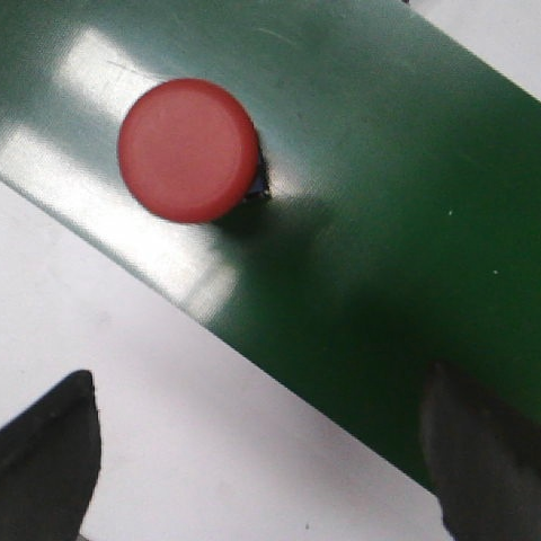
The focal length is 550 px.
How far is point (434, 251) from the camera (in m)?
0.218
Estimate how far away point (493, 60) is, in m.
0.278
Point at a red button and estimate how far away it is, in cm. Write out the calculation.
Location: (188, 138)
Edges: (188, 79), (188, 222)
Size in pixels = 222 - 79 = 143 px
Actual size ≈ 3.0 cm
Depth = focal length · actual size / size in pixels = 550 · 3.0 / 143 = 11.5 cm
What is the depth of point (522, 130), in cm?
21.2
